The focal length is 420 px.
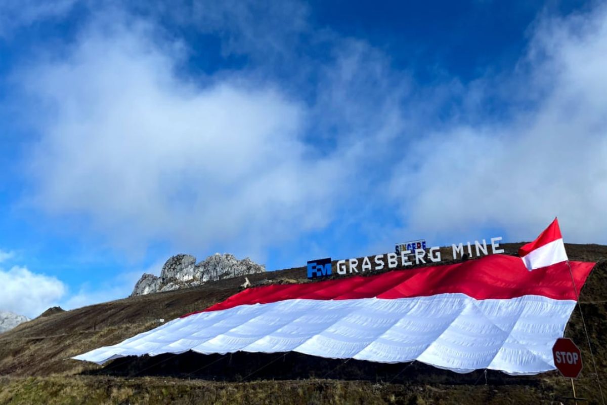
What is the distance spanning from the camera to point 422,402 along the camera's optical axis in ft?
46.4

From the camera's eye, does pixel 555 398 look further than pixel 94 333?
No

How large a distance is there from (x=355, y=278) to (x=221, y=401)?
14130 mm

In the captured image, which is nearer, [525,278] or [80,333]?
[525,278]

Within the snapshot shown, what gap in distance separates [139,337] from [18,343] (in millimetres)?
29895

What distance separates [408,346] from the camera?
16.6 m

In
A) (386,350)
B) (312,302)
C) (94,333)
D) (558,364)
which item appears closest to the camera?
(558,364)

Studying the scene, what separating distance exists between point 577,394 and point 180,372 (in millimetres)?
19834

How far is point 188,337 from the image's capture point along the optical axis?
81.6ft

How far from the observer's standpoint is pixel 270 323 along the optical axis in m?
24.0

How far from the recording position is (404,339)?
17.4m

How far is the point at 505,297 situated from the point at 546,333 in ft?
12.6

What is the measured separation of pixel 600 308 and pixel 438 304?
7171mm

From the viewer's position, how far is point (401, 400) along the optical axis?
14734mm

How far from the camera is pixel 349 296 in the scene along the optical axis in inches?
997

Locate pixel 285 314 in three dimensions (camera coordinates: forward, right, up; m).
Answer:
(25.06, -1.10, -6.66)

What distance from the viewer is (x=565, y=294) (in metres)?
18.6

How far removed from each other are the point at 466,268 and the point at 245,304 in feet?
50.6

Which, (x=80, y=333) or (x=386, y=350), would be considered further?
(x=80, y=333)

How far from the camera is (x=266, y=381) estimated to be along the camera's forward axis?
18438 mm

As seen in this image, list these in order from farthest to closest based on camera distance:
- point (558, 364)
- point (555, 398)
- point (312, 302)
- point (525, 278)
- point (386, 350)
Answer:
point (312, 302) → point (525, 278) → point (386, 350) → point (555, 398) → point (558, 364)

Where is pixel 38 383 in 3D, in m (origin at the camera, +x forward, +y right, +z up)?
(23.98, -15.16, -10.34)

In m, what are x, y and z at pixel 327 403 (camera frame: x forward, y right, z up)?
(15.52, 0.89, -7.43)
